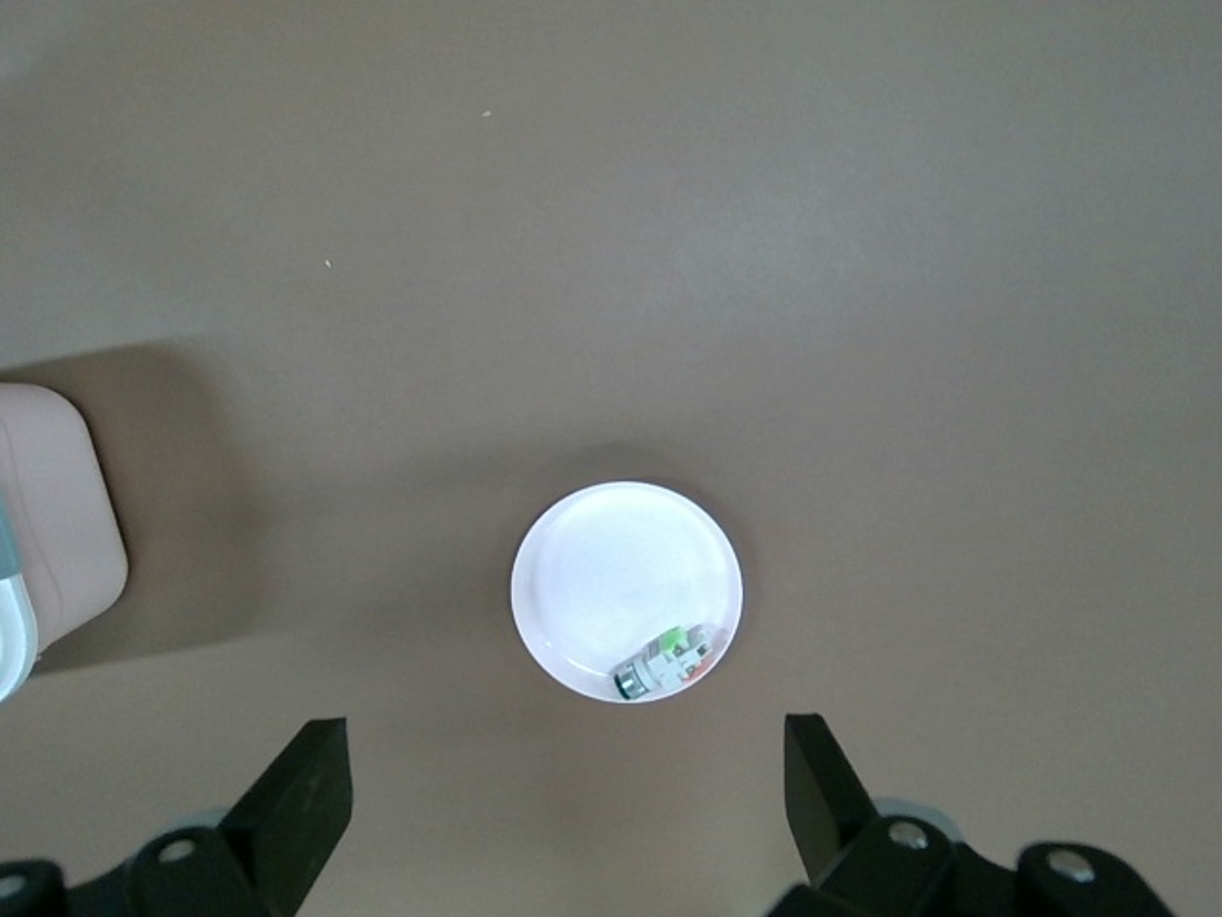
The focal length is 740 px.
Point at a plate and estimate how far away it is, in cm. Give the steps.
Position in the image: (625, 562)
Endpoints: (512, 592), (741, 592)
Span in pixels = 741 - 512 = 229 px
Real span ~ 18.4 cm
Depth = focal length * real span / span in pixels = 740 * 18.4 / 229 = 59.5 cm
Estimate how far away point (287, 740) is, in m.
0.644
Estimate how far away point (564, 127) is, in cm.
55.1
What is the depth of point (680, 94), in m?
0.543
